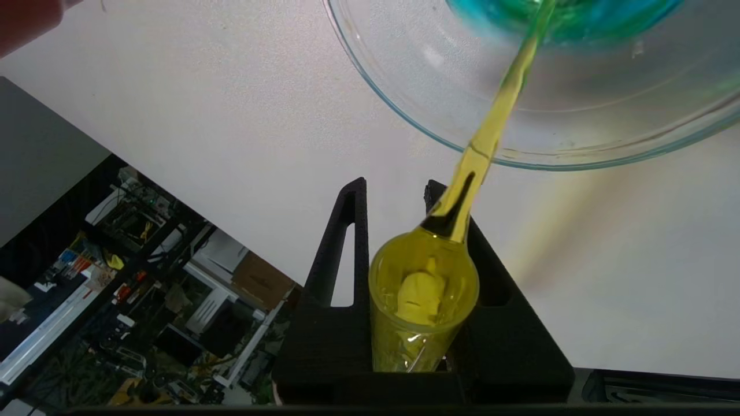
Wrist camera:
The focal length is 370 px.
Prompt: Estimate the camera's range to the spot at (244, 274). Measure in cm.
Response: 233.8 centimetres

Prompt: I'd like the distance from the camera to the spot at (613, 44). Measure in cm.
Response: 9.9 centimetres

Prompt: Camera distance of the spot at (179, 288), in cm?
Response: 264.7 centimetres

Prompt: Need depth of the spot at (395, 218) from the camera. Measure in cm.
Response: 22.8 centimetres

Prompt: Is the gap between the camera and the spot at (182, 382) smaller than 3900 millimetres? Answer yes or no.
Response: yes

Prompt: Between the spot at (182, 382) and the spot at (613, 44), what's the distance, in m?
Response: 2.929 metres

